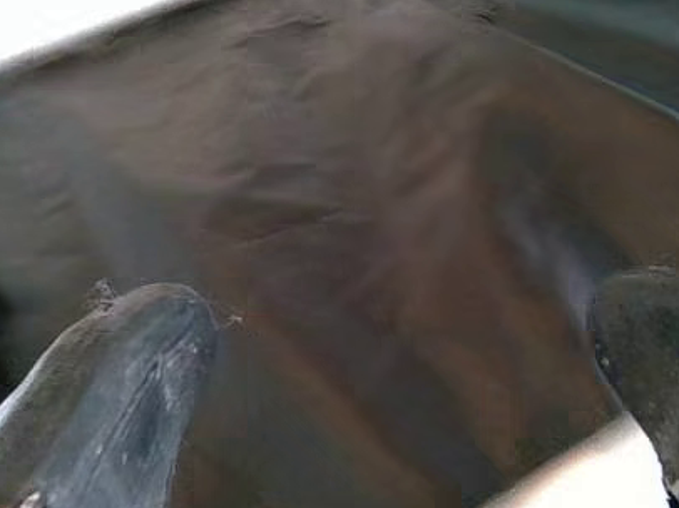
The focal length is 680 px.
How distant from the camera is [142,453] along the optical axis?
7.4 cm

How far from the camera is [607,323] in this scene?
9.4cm

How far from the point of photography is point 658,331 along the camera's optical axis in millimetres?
84

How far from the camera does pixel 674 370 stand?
8.1 centimetres

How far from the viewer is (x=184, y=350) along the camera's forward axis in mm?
86

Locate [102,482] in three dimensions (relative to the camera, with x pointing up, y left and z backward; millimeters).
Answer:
(-22, 23, -66)

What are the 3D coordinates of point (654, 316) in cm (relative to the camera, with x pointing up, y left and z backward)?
(-0.8, -4.0, -8.4)

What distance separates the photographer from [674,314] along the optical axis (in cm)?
8.0

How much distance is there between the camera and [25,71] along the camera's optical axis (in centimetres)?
54.0

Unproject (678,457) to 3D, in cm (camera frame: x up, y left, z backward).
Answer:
(-2.4, -4.0, -7.9)

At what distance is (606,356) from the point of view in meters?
0.10

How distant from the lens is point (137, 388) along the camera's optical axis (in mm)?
73
